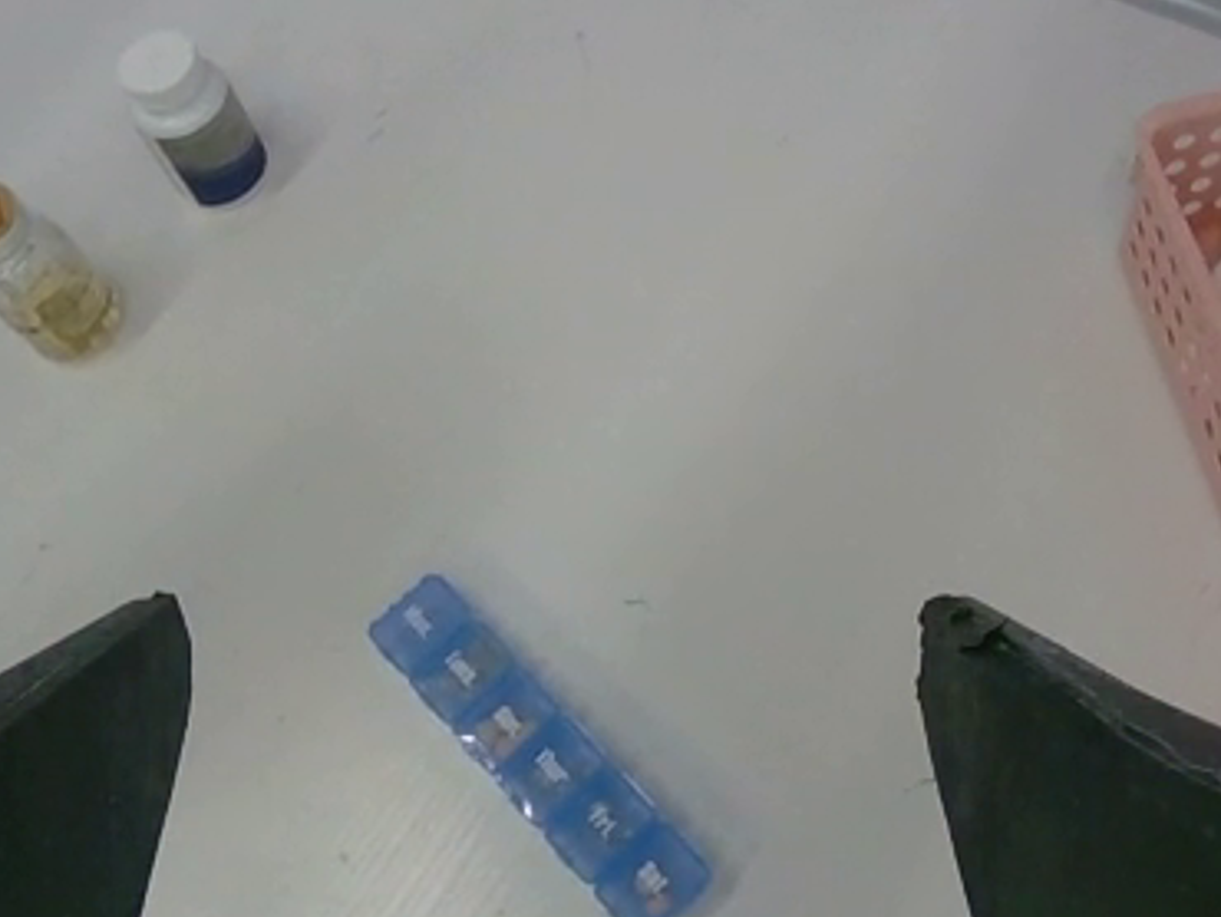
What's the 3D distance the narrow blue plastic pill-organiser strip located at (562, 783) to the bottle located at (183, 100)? 14.3in
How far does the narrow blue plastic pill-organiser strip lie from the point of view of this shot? 19.5in
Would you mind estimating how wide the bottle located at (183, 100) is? 1.8in
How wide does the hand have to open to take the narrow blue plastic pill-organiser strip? 1.5in
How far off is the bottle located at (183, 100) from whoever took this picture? 23.9in
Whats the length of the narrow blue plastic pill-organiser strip 6.6in
